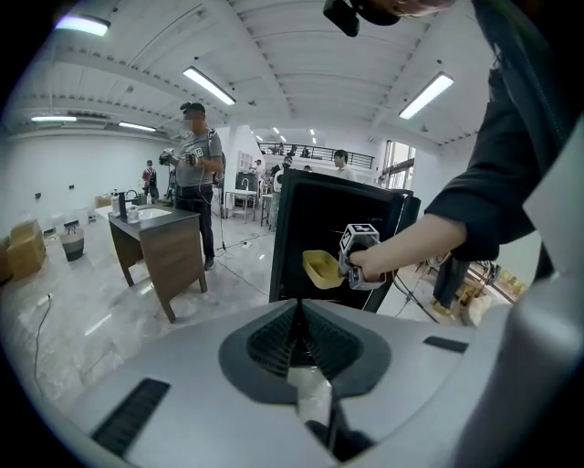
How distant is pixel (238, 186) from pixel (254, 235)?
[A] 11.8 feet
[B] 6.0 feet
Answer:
B
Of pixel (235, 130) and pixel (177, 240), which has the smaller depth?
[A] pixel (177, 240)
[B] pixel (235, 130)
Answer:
A
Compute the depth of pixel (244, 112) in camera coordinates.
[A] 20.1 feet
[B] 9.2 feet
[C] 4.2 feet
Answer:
B
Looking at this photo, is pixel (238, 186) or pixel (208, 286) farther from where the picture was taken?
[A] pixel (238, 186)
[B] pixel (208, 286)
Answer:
A
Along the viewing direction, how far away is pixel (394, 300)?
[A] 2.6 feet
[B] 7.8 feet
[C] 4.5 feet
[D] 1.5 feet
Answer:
C
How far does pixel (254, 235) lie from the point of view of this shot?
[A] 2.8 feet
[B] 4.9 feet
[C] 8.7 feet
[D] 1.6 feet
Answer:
C
